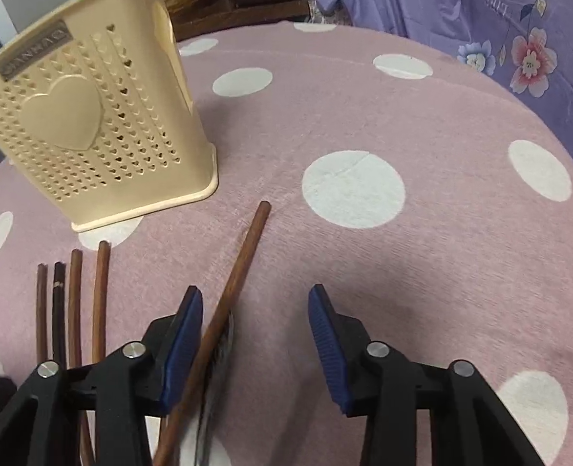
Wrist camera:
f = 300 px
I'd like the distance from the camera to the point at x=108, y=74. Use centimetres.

11.9 cm

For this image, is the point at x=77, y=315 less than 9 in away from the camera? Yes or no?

yes

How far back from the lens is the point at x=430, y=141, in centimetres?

21.2 cm

